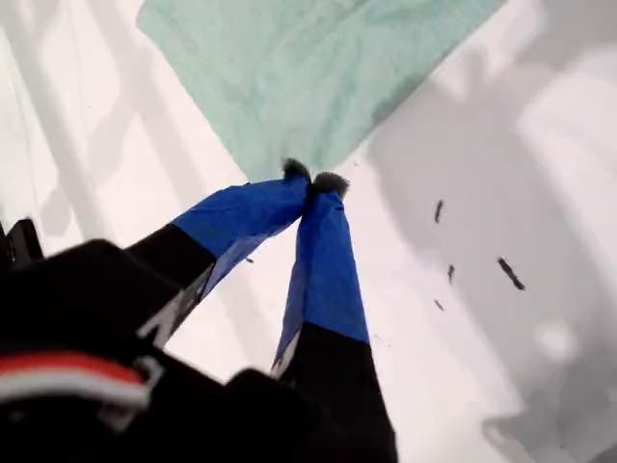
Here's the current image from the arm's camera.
Is the spot at x=469, y=211 further away from the camera than the spot at x=273, y=167? (yes/no)
Answer: No.
